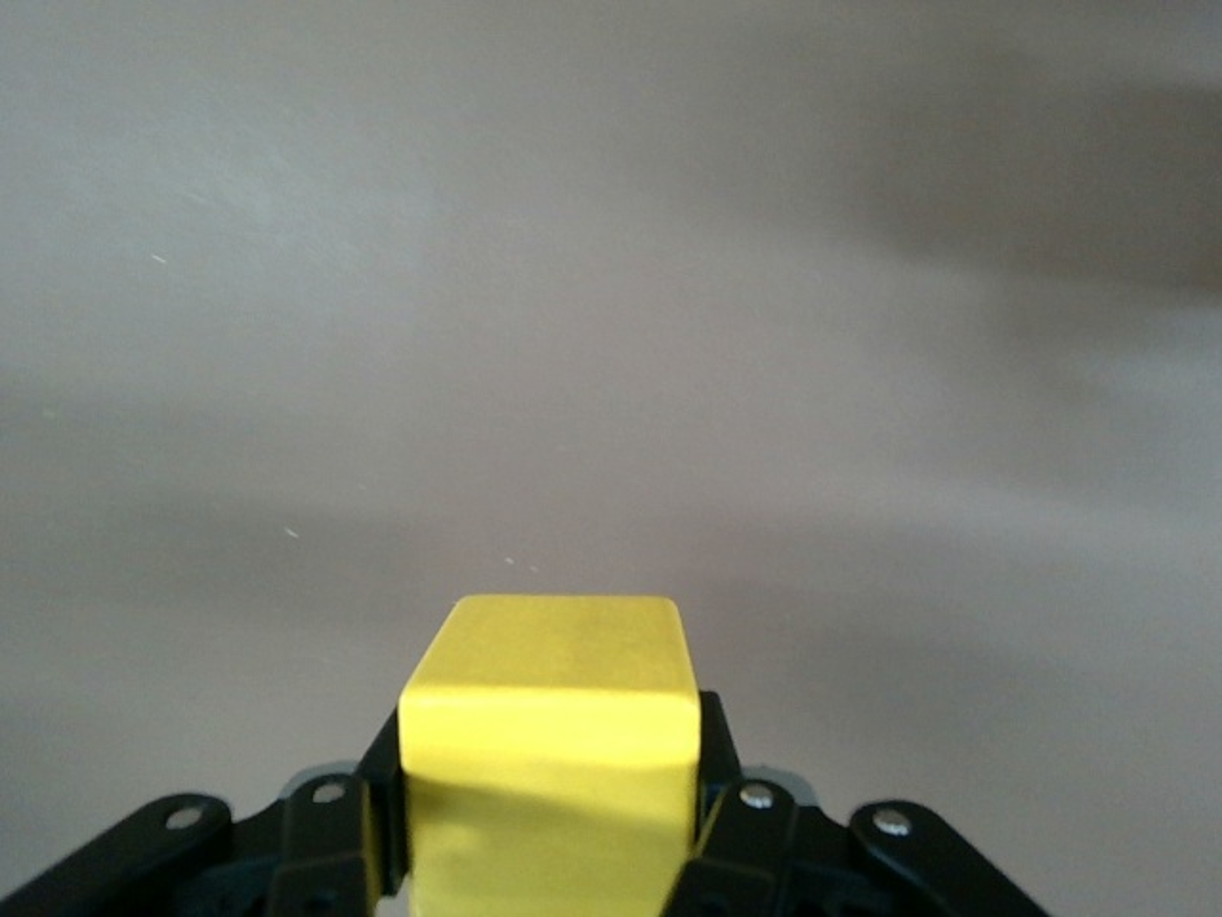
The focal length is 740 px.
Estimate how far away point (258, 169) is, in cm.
33.5
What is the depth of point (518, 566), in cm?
36.3
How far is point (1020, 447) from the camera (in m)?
0.350
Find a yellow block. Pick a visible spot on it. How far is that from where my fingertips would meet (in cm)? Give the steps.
Where the fingertips would meet: at (567, 730), depth ~ 16.4 cm
Yellow block: at (548, 707), depth ~ 11.8 cm
Forward = object depth - fingertip depth = 11.8 - 16.4 = -4.6 cm
Right of the fingertips ~ 0.0 cm
Down from the fingertips ~ -2.0 cm
Straight-line distance = sqrt(forward**2 + right**2 + down**2) = sqrt((-4.6)**2 + 0.0**2 + (-2.0)**2) = 5.0 cm
